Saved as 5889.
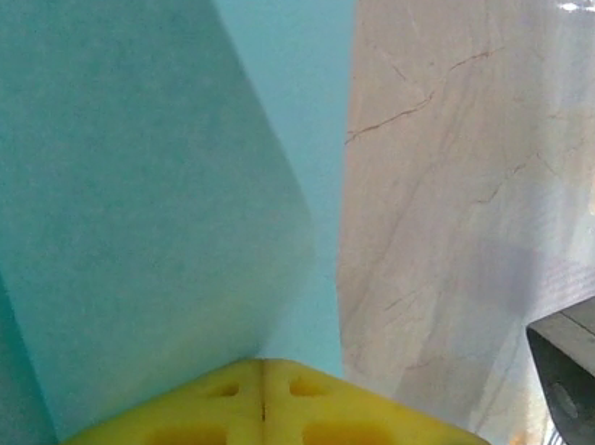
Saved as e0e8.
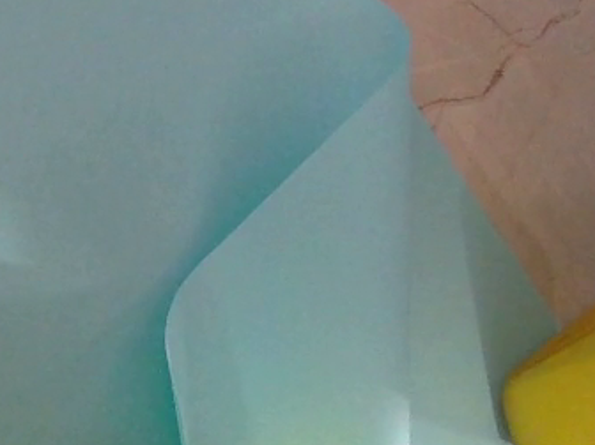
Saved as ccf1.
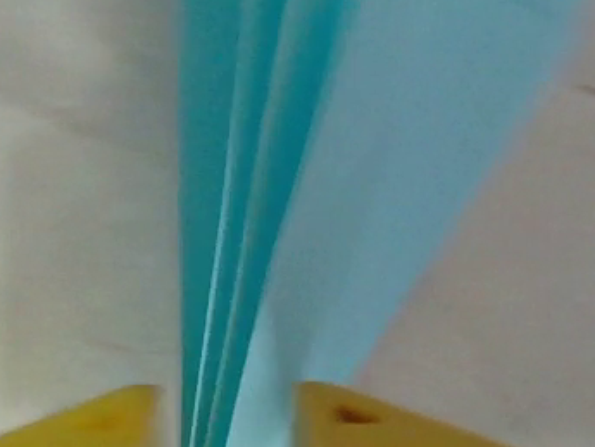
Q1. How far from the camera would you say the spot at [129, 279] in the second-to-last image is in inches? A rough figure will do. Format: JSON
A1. {"answer_in": 4}

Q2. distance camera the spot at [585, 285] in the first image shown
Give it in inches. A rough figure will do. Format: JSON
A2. {"answer_in": 18}

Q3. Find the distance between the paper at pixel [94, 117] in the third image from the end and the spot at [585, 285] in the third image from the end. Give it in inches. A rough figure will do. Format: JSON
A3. {"answer_in": 19}

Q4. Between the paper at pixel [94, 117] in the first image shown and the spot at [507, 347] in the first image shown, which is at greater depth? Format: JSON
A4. {"answer": "spot at [507, 347] in the first image shown"}

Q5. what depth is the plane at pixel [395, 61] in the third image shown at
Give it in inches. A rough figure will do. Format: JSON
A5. {"answer_in": 5}

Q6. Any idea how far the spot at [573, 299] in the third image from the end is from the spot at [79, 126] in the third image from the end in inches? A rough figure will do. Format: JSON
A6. {"answer_in": 17}

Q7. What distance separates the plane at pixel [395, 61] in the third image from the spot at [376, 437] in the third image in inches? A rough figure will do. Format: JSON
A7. {"answer_in": 3}

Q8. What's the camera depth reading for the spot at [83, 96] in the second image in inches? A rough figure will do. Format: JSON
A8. {"answer_in": 4}

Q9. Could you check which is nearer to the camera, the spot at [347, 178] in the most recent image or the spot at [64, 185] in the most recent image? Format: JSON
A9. {"answer": "spot at [64, 185] in the most recent image"}

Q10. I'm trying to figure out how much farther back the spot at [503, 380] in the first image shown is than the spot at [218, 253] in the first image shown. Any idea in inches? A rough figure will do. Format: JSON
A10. {"answer_in": 8}

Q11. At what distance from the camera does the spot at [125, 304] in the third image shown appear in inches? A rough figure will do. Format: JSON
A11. {"answer_in": 5}

